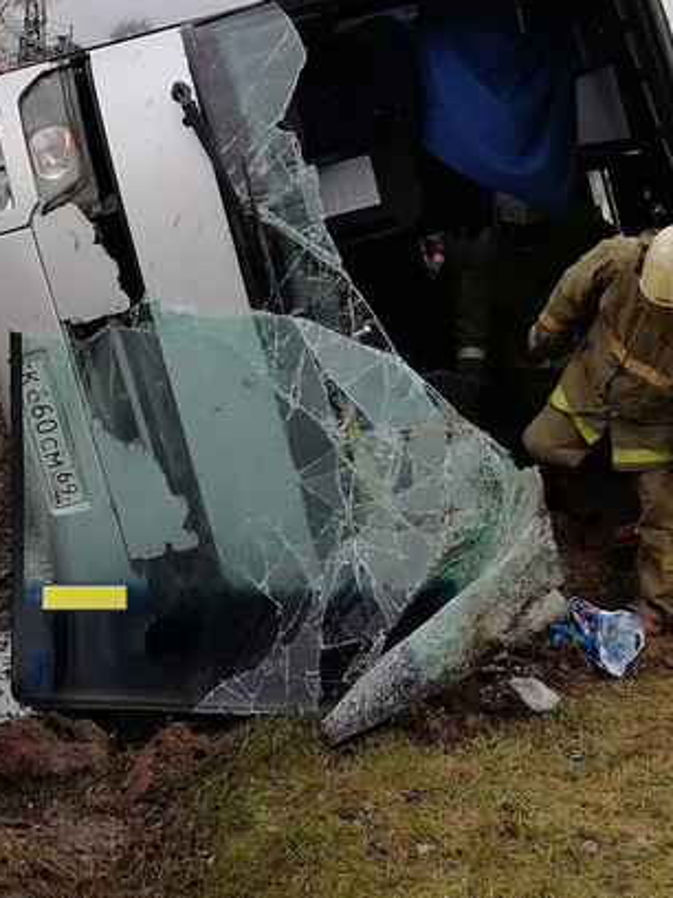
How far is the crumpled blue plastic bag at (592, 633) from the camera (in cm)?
478.9
